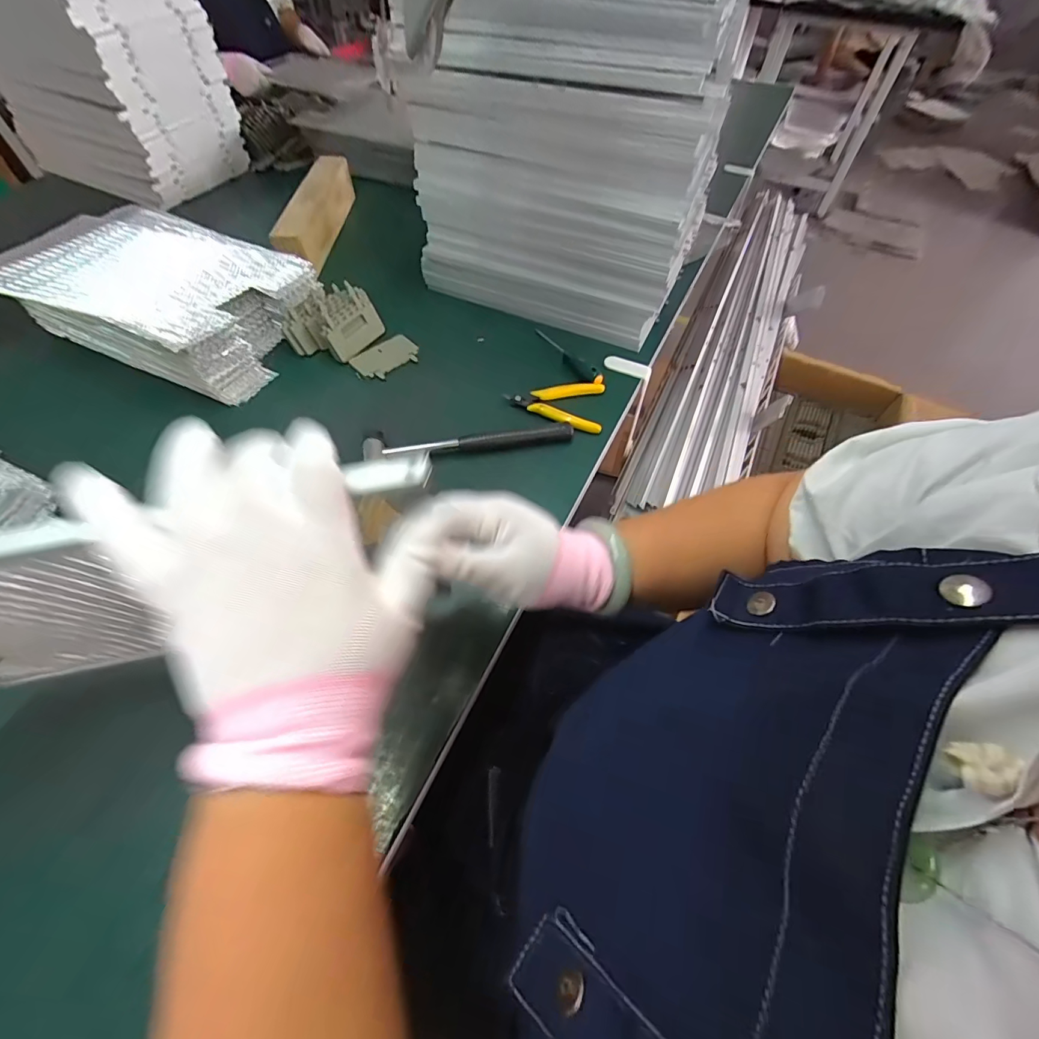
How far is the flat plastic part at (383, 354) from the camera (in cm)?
62.4
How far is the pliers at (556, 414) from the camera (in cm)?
57.3
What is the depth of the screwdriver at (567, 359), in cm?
62.1
